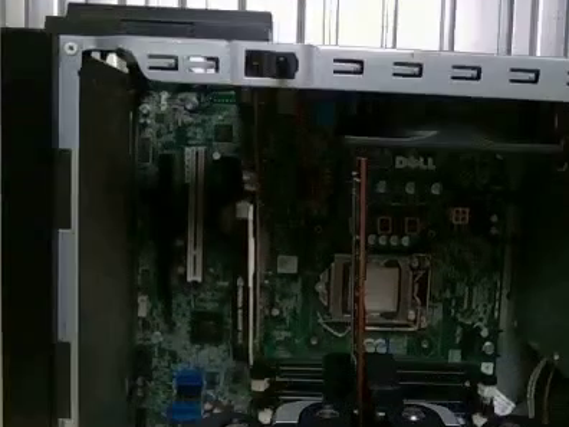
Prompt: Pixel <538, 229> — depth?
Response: 34.4 cm

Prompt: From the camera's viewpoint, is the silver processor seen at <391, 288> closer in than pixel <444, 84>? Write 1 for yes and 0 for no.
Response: 0

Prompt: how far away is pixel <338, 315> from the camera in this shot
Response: 37.7 cm

